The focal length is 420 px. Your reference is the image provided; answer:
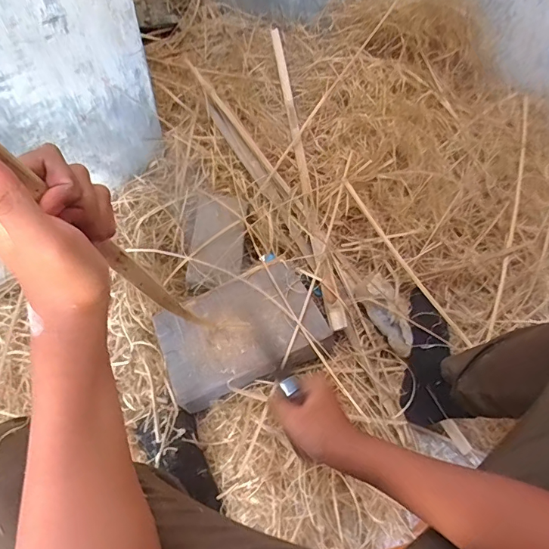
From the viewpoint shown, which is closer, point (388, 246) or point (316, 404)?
point (316, 404)

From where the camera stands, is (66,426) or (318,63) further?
(318,63)

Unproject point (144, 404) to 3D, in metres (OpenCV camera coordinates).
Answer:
(-0.229, 0.228, 0.742)

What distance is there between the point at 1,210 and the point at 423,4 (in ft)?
3.26

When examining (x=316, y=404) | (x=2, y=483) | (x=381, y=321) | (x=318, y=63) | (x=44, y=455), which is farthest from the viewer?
(x=318, y=63)

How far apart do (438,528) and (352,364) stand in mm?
393

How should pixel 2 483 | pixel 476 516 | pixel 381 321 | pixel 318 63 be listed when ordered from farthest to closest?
pixel 318 63
pixel 381 321
pixel 476 516
pixel 2 483

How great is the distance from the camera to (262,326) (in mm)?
728

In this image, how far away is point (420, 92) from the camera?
2.987 ft

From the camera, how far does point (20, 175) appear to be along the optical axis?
8.90 inches

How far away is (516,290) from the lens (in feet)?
2.74

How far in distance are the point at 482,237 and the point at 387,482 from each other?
0.61 m

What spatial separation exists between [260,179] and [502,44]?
627 mm

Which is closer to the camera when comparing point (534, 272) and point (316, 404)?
point (316, 404)

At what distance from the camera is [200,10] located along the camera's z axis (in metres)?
1.38

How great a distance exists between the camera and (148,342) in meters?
0.78

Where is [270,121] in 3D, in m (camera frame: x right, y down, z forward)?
(-0.010, -0.370, 1.022)

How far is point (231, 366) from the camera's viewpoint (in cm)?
69.5

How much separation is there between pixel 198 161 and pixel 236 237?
8.14 inches

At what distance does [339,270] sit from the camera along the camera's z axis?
0.86 m

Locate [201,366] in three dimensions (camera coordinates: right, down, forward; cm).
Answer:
(-12.1, 15.2, 69.9)

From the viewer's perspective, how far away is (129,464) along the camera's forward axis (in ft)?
0.94

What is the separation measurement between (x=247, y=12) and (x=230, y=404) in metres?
1.21
